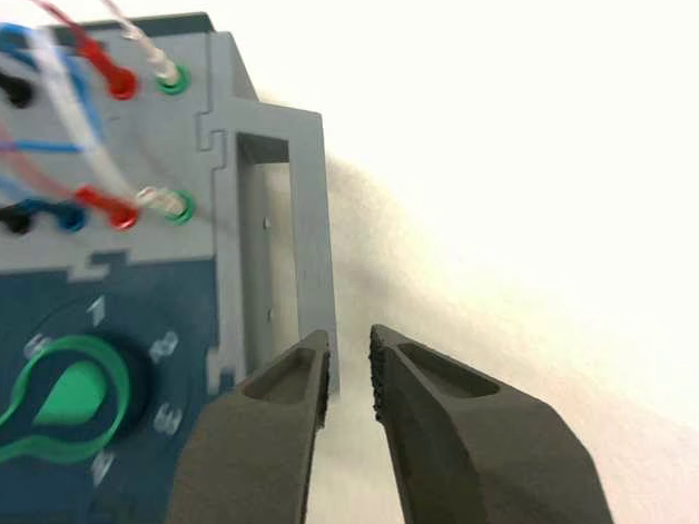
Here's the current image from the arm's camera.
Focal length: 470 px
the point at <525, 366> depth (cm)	28.2
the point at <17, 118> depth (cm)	20.3
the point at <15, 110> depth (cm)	20.4
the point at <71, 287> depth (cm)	19.1
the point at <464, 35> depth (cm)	31.0
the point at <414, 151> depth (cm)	29.9
